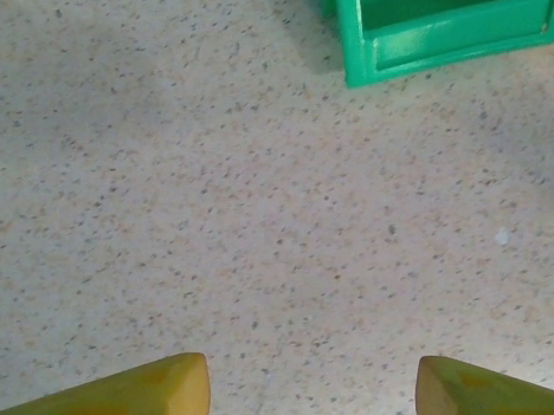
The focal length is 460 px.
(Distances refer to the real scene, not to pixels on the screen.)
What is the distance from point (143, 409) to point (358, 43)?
0.193m

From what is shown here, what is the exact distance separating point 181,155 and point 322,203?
8.6 cm

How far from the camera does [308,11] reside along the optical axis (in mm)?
270

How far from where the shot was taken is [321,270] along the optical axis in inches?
10.34

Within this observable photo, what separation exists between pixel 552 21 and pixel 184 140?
0.204m

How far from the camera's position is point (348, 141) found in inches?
10.43

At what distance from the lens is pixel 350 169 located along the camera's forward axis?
10.40 inches

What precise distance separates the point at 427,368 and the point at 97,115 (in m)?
0.248

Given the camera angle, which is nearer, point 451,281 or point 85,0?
point 451,281

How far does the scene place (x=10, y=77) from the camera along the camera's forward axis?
28.0 centimetres

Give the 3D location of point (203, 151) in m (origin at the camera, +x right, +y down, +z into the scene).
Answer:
(-0.042, -0.032, 0.271)

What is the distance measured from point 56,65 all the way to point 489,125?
0.256 meters

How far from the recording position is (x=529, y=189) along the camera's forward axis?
10.09 inches

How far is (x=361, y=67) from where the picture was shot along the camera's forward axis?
8.94 inches

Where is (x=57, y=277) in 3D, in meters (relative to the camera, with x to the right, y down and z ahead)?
(-0.127, 0.040, 0.273)

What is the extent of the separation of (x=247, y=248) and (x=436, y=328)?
117 millimetres

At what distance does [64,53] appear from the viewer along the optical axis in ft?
0.914

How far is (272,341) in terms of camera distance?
10.35 inches

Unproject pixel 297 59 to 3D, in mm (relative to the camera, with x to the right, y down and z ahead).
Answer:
(12, -86, 269)

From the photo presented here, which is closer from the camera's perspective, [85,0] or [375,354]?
[375,354]
